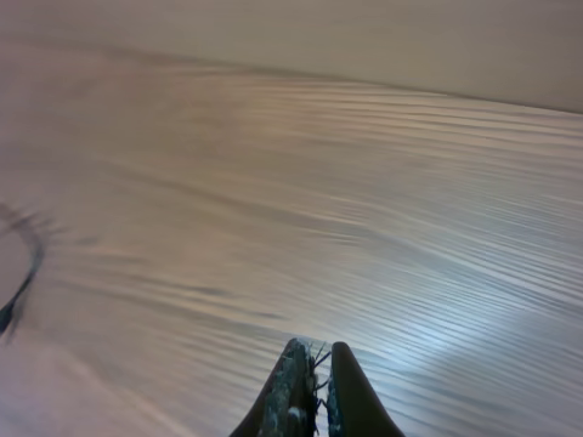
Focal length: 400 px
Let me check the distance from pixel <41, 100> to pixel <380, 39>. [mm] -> 522 mm
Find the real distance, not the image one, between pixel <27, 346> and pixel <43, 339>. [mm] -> 22 mm
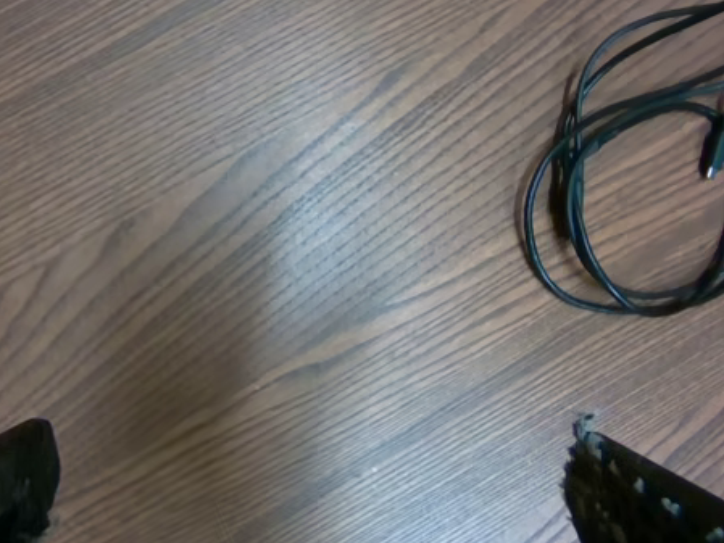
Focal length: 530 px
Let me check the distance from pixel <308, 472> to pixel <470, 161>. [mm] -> 212 mm
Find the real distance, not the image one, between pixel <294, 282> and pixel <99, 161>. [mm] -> 132 mm
